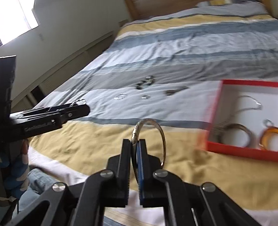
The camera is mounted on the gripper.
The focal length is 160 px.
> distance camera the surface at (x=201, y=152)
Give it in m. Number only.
0.289
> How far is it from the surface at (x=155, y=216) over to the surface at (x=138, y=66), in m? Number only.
0.675
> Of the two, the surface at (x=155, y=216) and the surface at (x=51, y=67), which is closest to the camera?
surface at (x=155, y=216)
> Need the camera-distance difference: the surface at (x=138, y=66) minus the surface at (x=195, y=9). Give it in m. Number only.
-0.497
